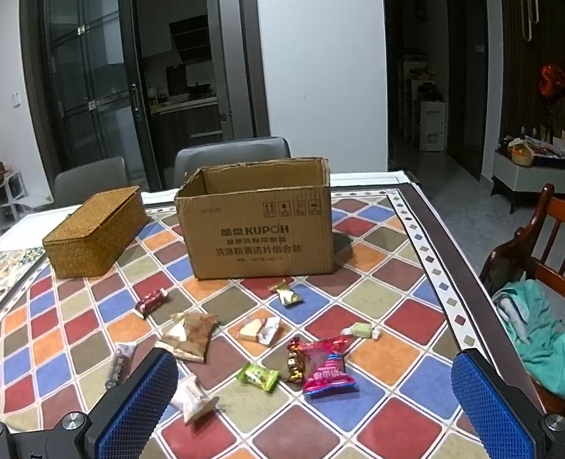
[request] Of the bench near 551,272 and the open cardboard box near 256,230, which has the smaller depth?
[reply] Should be the open cardboard box.
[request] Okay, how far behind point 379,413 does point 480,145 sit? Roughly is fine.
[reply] About 231 centimetres further away.
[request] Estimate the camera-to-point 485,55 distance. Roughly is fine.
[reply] Point 485,55 sits about 220 centimetres away.
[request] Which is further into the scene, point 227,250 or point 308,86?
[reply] point 308,86
